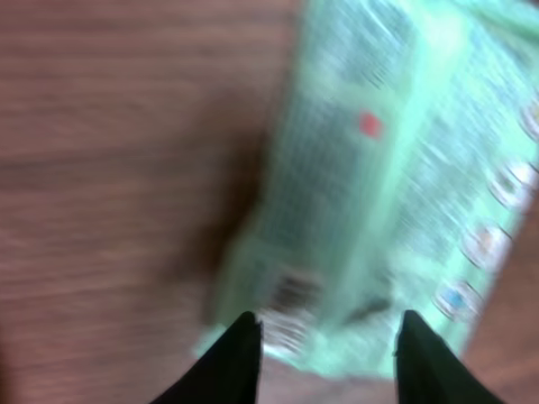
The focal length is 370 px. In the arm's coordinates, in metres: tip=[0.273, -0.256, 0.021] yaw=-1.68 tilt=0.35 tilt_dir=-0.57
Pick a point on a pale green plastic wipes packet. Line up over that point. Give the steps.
Pale green plastic wipes packet: at (429, 90)
Going straight down, the gripper lands at: (316, 316)
Error right in the image ≈ 0.026 m
Error up in the image ≈ 0.061 m
Image right, in the arm's axes = (cos(yaw), sin(yaw)) = (cos(-1.68), sin(-1.68)) = (-0.109, -0.994)
Image up, in the arm's axes = (-sin(yaw), cos(yaw)) = (0.994, -0.109)
Move = error right × image right + error up × image up = 0.026 × (-0.109, -0.994) + 0.061 × (0.994, -0.109) = (0.058, -0.032) m
Goal = tip + move = (0.273, -0.256) + (0.058, -0.032) = (0.331, -0.288) m
Length of the move = √(0.058² + (-0.032)²) = 0.066 m
Already lined up (within 0.02 m)? 0.066 ≥ 0.02, so no
